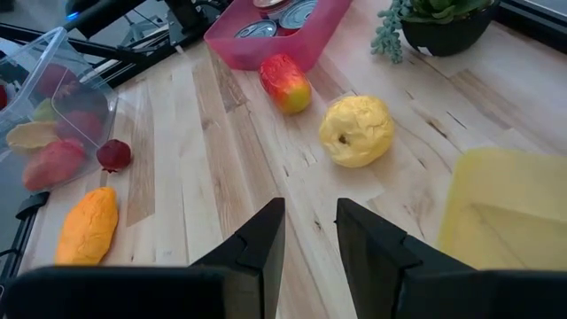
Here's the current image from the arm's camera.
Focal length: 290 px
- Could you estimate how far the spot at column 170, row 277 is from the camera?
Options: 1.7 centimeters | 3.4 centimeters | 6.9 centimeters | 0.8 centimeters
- 3.4 centimeters
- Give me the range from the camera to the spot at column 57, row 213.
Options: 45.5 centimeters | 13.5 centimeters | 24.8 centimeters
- 45.5 centimeters
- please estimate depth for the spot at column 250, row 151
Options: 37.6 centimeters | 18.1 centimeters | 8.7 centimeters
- 37.6 centimeters
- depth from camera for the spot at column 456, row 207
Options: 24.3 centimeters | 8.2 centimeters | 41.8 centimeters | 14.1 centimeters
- 24.3 centimeters
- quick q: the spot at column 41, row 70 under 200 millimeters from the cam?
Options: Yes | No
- No
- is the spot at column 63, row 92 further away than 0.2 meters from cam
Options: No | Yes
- Yes
